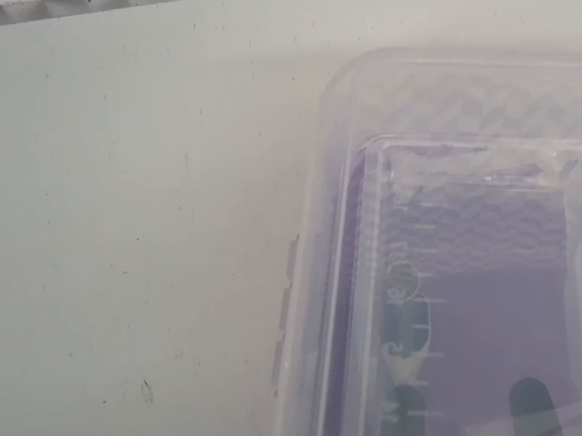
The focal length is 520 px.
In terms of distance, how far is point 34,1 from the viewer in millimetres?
370

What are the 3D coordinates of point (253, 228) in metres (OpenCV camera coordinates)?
(-0.016, 0.005, 0.265)

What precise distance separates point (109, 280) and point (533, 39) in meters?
0.269

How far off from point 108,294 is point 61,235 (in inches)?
1.70

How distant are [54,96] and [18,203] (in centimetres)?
6.7

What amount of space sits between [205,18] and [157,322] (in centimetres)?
18.7

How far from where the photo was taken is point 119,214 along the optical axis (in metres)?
0.282

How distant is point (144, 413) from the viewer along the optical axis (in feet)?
0.776

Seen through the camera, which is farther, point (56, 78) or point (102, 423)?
point (56, 78)

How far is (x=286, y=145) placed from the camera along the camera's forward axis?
0.938 ft

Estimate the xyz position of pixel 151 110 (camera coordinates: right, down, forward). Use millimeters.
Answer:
(-76, -58, 311)

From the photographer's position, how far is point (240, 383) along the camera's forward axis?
0.767 ft

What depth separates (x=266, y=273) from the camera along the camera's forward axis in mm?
253

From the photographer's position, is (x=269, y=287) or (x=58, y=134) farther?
(x=58, y=134)

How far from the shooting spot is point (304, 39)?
320mm

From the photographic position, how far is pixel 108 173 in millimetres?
295

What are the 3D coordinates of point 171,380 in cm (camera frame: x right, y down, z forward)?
(-4.9, 6.6, 24.0)

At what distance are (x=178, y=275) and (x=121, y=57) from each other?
0.148 m

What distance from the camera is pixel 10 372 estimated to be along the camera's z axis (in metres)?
0.256
